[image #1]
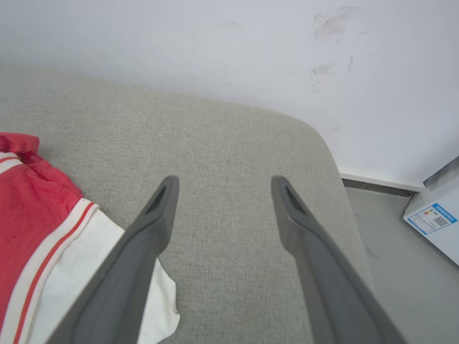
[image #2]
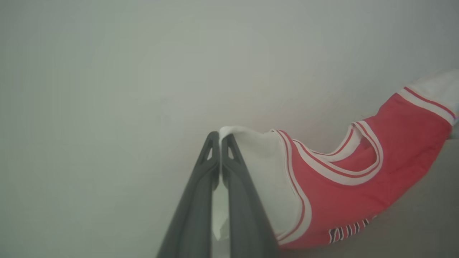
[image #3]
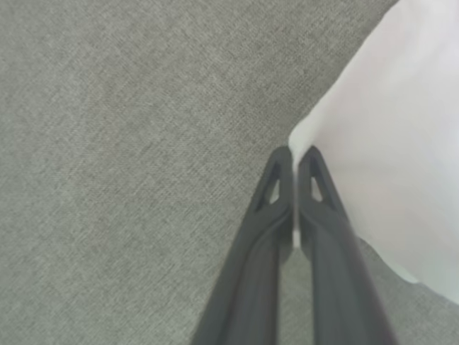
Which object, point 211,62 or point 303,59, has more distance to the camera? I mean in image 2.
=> point 303,59
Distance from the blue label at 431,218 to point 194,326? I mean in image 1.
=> 0.841 m
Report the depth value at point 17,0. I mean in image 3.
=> 0.196 m
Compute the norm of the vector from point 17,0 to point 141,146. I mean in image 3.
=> 0.109 m
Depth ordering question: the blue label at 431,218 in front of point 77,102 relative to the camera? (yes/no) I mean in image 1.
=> no
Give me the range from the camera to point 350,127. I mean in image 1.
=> 0.642 m
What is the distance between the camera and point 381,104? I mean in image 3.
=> 0.119 m
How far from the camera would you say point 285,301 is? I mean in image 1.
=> 0.225 m
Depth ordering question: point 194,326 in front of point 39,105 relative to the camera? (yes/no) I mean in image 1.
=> yes
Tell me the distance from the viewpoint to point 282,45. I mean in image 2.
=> 0.291 m
